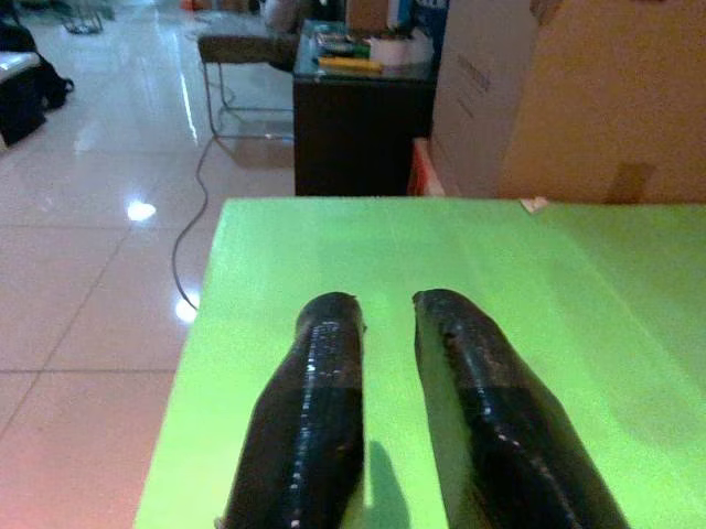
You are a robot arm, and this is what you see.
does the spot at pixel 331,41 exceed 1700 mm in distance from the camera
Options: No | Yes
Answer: No
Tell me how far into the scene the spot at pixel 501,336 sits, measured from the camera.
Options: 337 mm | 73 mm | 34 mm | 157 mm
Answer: 73 mm
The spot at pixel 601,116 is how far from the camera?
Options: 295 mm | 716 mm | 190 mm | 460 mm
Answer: 460 mm
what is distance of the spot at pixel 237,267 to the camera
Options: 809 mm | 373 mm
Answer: 373 mm
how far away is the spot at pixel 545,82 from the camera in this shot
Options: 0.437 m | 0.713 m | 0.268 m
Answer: 0.437 m
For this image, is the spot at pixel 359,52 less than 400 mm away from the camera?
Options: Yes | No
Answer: No
